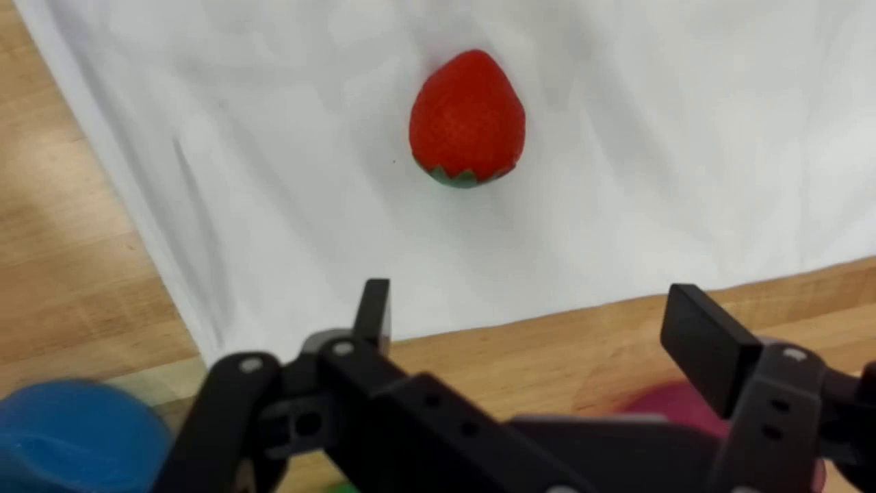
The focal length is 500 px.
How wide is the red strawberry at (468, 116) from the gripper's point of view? Around 5 cm
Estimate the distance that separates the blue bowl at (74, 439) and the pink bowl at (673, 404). Around 33 cm
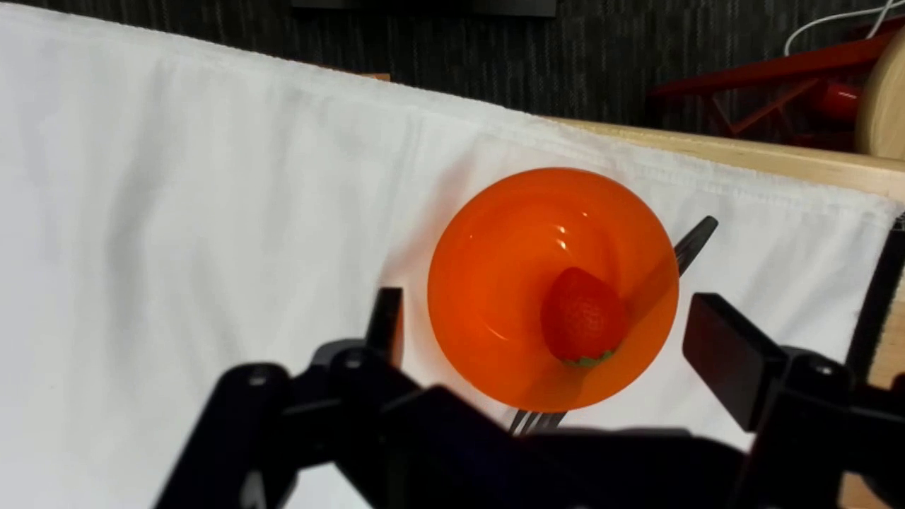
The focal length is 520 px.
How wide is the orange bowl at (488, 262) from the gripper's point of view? Around 12 cm
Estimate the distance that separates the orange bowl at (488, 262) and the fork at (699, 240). Around 12 cm
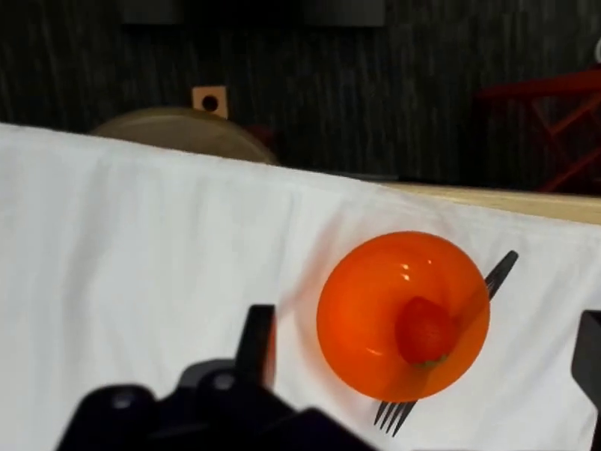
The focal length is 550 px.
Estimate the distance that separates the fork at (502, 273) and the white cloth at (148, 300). Around 26 cm
